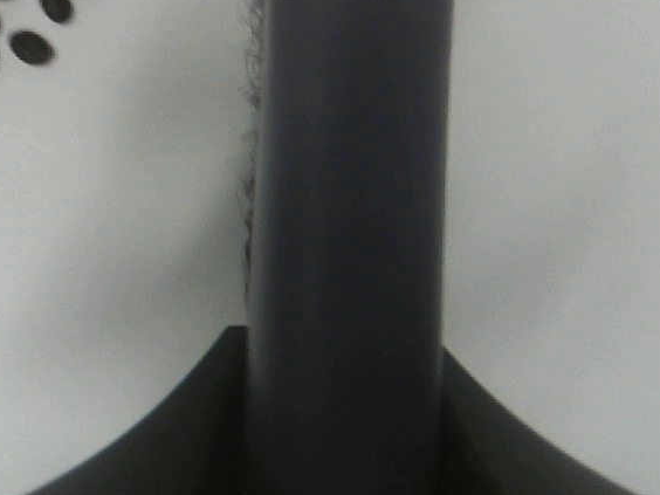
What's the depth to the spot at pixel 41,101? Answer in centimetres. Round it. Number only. 15
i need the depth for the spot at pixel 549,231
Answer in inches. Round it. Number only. 8
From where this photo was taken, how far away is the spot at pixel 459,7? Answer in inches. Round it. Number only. 7
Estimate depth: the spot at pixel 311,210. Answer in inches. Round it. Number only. 3
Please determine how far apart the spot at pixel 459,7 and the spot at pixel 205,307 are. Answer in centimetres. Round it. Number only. 12
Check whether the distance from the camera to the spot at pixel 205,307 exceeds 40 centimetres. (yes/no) No
